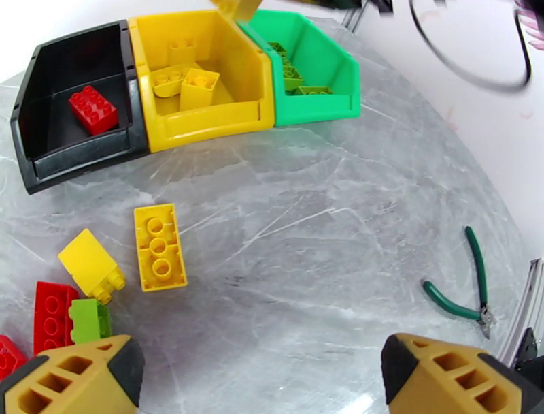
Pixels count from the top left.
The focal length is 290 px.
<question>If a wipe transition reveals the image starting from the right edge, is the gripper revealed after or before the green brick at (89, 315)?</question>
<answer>before</answer>
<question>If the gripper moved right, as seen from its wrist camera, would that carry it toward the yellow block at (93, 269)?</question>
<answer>no</answer>
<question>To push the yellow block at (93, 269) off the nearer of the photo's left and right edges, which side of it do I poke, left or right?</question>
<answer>right</answer>
